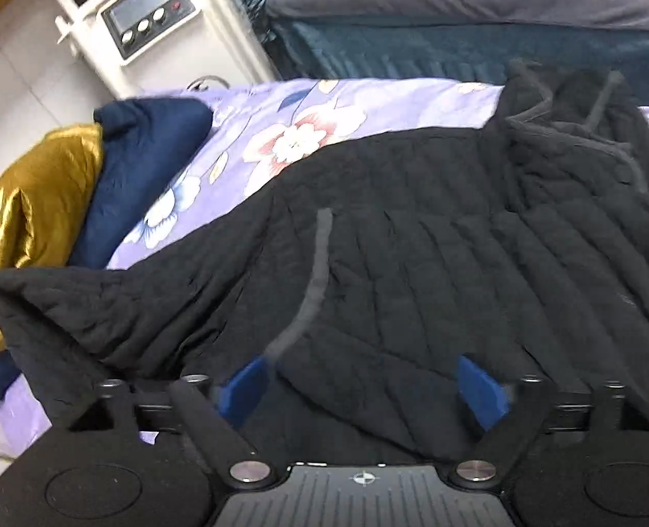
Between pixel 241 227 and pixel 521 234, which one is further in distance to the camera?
pixel 241 227

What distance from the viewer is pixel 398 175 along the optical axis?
0.297 meters

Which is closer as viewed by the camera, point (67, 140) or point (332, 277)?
point (332, 277)

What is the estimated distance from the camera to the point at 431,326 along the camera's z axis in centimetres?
21.1

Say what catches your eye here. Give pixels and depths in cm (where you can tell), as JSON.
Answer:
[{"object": "white stand", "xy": [145, 20], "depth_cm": 73.8}, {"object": "gold garment", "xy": [16, 221]}, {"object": "purple floral sheet", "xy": [300, 134], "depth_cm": 44.8}]

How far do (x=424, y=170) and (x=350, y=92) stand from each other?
9.13 inches

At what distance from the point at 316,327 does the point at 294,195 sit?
0.126 metres

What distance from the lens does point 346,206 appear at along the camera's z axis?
0.293m

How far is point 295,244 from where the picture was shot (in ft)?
0.946

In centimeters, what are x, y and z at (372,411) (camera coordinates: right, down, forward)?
(2.5, 8.0, 19.7)

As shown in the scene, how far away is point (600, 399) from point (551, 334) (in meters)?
0.118

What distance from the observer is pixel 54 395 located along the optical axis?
8.97 inches

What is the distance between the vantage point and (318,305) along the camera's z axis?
250 mm

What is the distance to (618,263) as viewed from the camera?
6.70 inches

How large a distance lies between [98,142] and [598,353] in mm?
684

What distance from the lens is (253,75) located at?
3.273ft

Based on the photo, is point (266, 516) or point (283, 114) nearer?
point (266, 516)

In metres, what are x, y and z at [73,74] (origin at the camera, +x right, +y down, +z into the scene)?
(-0.772, -0.565, 0.875)
